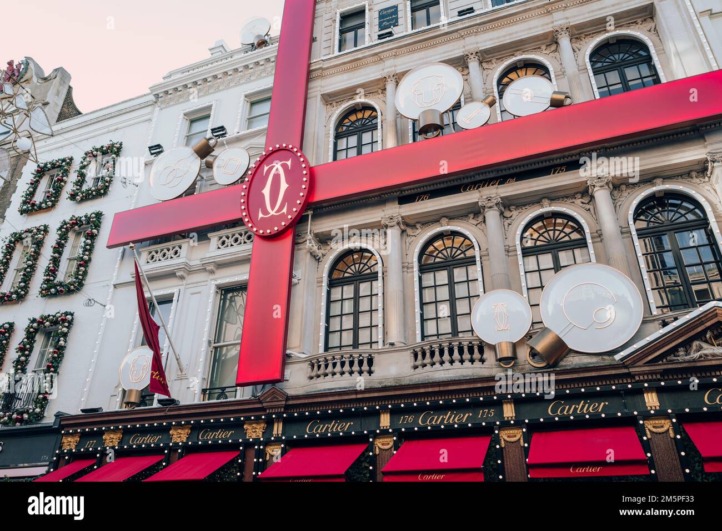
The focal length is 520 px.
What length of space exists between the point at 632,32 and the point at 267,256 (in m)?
13.0

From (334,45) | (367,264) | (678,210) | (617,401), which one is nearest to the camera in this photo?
(617,401)

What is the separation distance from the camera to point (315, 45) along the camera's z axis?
2080cm

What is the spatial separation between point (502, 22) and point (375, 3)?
6.09 meters

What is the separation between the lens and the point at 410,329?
14.2m

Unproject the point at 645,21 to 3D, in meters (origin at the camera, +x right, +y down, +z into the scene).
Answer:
(8.67, -7.46, 15.77)

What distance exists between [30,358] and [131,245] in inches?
271

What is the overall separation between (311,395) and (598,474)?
6.71 metres

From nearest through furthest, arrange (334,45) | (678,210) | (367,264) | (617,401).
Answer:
(617,401) → (678,210) → (367,264) → (334,45)

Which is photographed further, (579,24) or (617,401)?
(579,24)

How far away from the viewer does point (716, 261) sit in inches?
478

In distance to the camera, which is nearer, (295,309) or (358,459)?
(358,459)

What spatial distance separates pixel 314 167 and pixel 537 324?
8535 mm

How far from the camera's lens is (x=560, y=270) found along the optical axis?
1335 centimetres

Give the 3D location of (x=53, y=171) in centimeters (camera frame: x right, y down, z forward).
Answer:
(-1421, -436, 2384)

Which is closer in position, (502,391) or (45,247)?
(502,391)

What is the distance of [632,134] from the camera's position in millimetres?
13250

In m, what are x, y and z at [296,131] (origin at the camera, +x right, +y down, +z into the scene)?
(-2.24, -4.66, 17.92)

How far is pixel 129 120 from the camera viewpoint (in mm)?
23281

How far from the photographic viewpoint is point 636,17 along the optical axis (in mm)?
15859

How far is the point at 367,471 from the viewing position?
1226cm

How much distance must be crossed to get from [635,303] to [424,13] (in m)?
14.1

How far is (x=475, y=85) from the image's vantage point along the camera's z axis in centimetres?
1658
